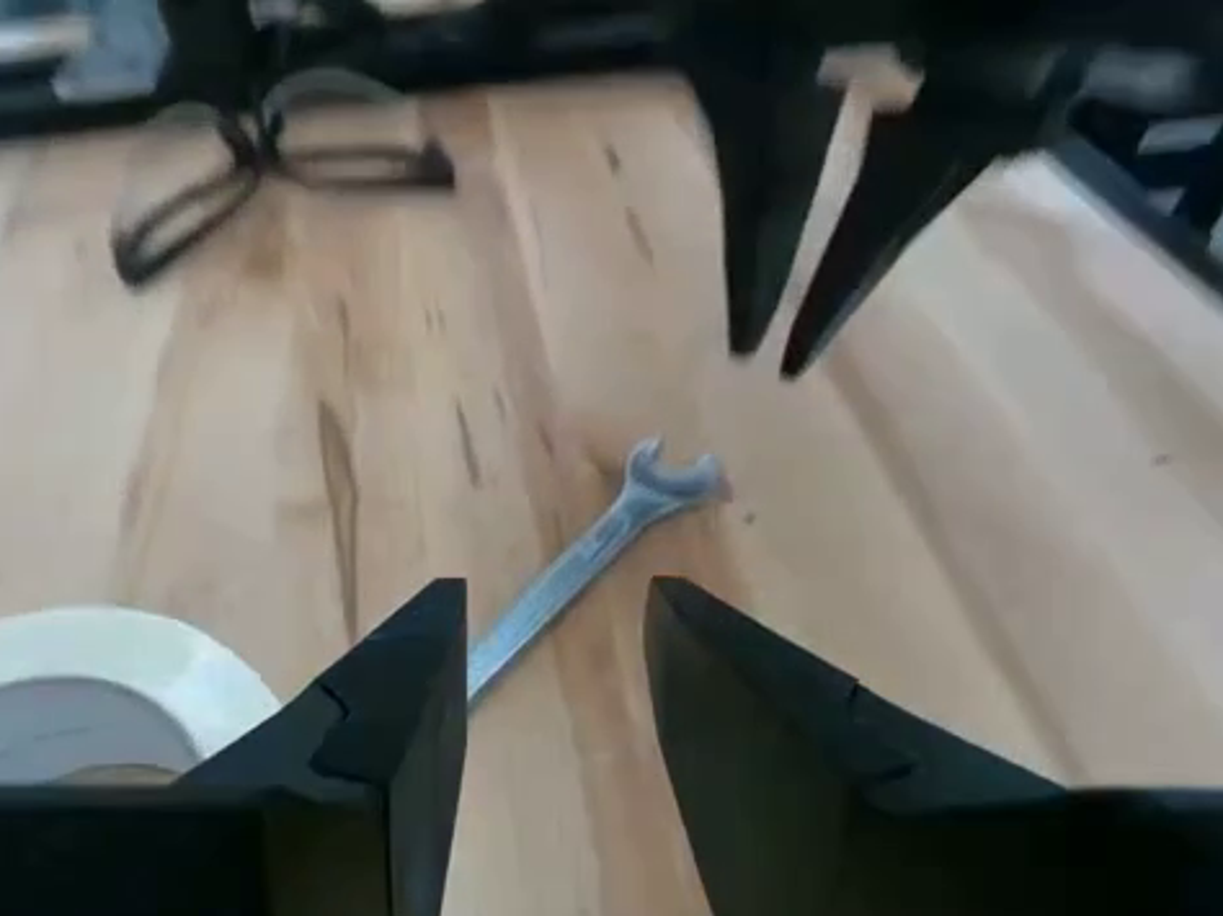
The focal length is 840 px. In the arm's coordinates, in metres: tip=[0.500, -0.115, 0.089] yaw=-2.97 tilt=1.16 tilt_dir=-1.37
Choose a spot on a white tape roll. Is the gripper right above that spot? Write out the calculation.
White tape roll: at (27, 697)
Where the gripper would land: (575, 877)
Gap right in the picture ~ -0.109 m
Gap up in the picture ~ 0.023 m
Picture right, in the arm's axes = (cos(yaw), sin(yaw)) = (cos(-2.97), sin(-2.97)) = (-0.985, -0.171)
Picture up, in the arm's axes = (-sin(yaw), cos(yaw)) = (0.171, -0.985)
Move = gap right * picture right + gap up * picture up = -0.109 * (-0.985, -0.171) + 0.023 * (0.171, -0.985) = (0.111, -0.004) m
New position = tip + move = (0.500, -0.115) + (0.111, -0.004) = (0.611, -0.119) m
Distance to move = sqrt(0.111**2 + (-0.004)**2) = 0.111 m
Lined up (within 0.02 m)? 0.111 >= 0.02, so no
